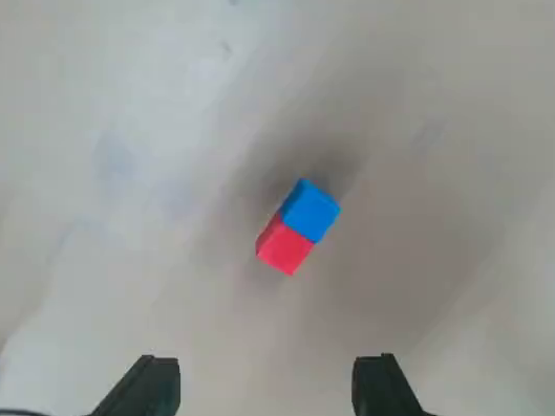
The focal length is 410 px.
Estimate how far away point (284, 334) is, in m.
0.40
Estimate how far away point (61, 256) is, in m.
0.34
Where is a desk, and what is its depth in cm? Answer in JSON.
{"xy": [115, 136], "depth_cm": 31.9}
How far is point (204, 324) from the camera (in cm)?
38.3
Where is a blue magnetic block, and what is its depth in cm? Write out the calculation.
Pixel: (311, 209)
Edges: (287, 196), (330, 225)
Size in the image = sqrt((330 - 287)**2 + (225 - 196)**2) = 52 px
Physical size ~ 4.3 cm
Depth = focal length * physical size / size in the image = 410 * 4.3 / 52 = 33.9 cm
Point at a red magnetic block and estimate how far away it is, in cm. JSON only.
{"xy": [285, 246], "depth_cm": 33.2}
